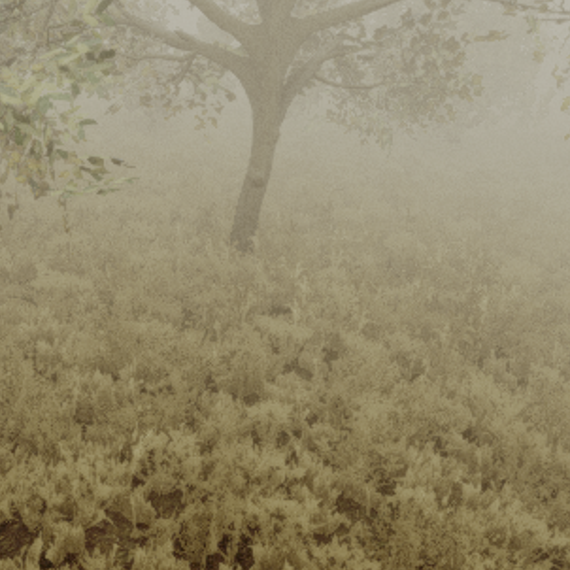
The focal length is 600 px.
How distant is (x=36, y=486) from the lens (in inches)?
166

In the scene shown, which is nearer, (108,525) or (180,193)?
(108,525)

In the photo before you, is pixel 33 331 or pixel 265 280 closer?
pixel 33 331

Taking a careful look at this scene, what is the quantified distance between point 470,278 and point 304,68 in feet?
13.0

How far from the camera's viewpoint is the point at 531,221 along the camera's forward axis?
41.9 feet

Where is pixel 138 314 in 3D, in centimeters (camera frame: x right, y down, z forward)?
(-171, 33, 679)

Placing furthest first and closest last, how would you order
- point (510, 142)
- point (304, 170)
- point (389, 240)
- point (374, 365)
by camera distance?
1. point (510, 142)
2. point (304, 170)
3. point (389, 240)
4. point (374, 365)

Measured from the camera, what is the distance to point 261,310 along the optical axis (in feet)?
27.3

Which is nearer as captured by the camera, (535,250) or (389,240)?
(389,240)

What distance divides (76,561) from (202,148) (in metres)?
13.0

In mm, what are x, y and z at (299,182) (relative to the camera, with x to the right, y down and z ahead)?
(206, -2197, 12960)

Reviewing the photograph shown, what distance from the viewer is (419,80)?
10607 mm

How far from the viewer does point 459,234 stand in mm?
11114

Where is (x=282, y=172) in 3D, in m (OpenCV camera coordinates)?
(-0.16, -2.59, 13.95)

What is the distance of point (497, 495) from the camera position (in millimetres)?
5423

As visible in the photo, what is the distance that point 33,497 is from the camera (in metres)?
4.66

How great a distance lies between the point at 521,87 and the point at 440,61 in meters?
10.5

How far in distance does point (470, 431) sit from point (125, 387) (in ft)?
11.6

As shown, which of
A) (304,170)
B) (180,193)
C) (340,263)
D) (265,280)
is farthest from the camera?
(304,170)

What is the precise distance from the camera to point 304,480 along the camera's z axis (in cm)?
540

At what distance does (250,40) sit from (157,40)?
1.51 m

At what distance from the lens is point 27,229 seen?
920 cm

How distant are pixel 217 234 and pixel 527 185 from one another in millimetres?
9144
